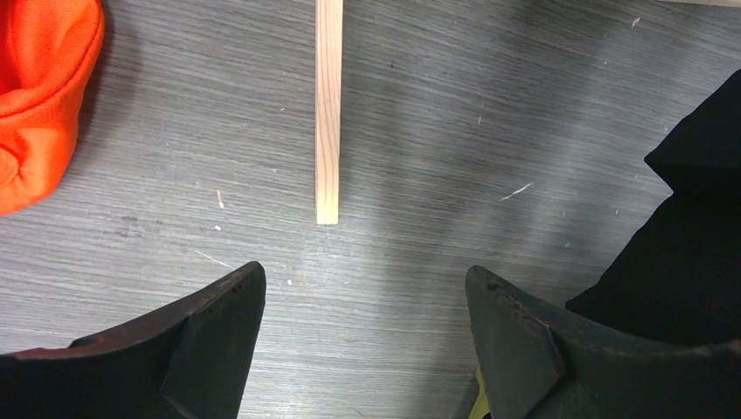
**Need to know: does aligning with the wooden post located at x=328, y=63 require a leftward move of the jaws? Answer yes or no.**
Yes.

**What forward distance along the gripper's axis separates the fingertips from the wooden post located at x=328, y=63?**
9.7 centimetres.

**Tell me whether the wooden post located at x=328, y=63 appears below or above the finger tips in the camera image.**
Above.

